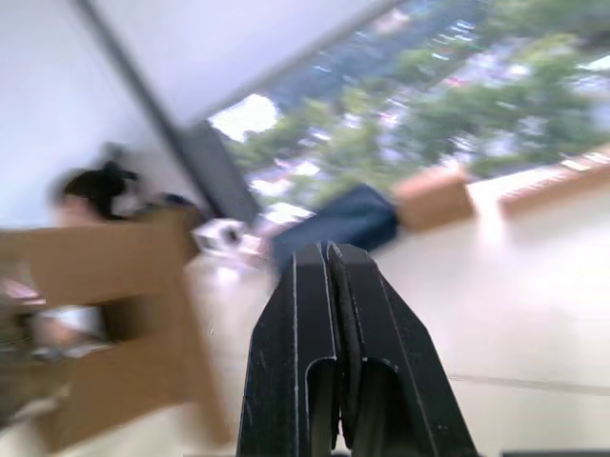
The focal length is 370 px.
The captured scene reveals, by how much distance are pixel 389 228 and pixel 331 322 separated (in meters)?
0.51

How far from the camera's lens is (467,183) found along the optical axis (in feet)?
1.65

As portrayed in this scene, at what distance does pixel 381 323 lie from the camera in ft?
0.22

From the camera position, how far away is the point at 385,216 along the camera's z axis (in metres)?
0.56

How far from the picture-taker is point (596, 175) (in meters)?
0.40

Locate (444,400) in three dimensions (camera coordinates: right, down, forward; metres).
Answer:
(0.022, 0.027, 0.058)

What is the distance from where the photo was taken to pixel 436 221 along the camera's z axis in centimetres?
51.4

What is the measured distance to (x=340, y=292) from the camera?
2.96 inches

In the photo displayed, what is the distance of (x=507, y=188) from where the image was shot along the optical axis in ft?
1.50

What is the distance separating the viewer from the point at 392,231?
0.56 m

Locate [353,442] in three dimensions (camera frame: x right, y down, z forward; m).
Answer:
(0.009, 0.038, 0.066)

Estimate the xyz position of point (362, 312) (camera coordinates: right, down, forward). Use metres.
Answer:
(0.010, 0.015, 0.067)

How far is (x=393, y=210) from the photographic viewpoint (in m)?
0.56

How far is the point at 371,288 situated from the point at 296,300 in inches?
0.58

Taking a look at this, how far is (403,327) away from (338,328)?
12mm
